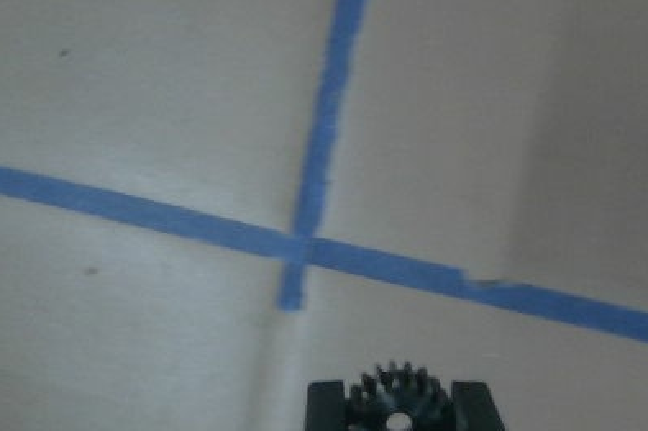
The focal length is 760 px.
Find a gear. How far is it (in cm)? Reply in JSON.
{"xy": [397, 413], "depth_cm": 14.3}
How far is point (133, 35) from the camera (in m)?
0.257
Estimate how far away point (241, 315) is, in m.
0.262
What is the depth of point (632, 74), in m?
0.241
